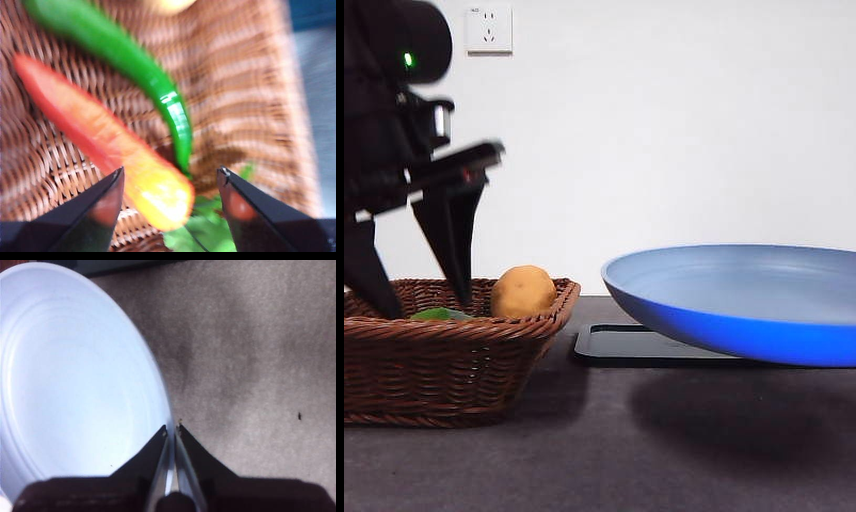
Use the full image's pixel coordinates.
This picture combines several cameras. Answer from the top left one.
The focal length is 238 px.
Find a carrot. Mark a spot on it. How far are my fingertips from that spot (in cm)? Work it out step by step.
Where the fingertips would meet: pixel (171, 174), depth ≈ 13.3 cm
Carrot: pixel (99, 131), depth ≈ 14.5 cm
Forward = object depth - fingertip depth = 14.5 - 13.3 = 1.2 cm
Right of the fingertips ≈ -4.4 cm
Down from the fingertips ≈ -2.4 cm
Straight-line distance = sqrt(forward^2 + right^2 + down^2) = sqrt(1.2^2 + (-4.4)^2 + (-2.4)^2) = 5.2 cm
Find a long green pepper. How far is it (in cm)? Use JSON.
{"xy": [141, 73], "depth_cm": 15.5}
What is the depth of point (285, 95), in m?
0.16
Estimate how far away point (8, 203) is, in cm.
14.3
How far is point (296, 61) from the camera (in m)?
0.24
